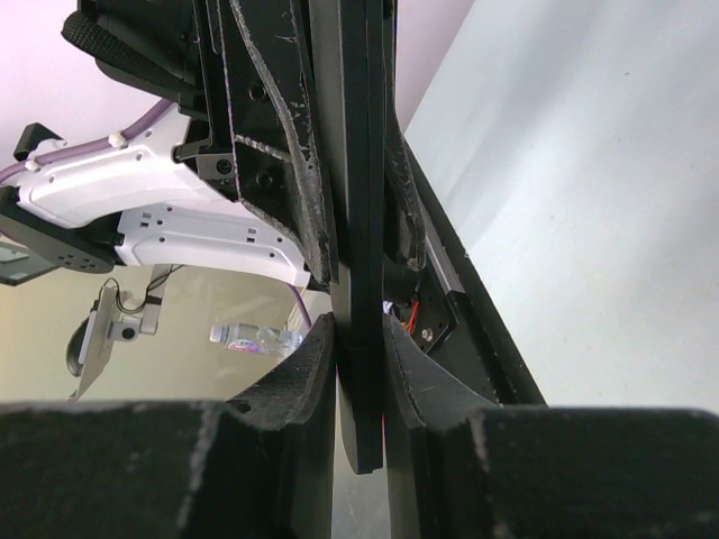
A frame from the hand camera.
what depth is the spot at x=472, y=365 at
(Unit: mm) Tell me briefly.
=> Close to 428 millimeters.
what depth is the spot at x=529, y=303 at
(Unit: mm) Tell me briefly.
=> Close to 384 millimeters.
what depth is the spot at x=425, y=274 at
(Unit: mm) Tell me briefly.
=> Close to 528 millimeters.
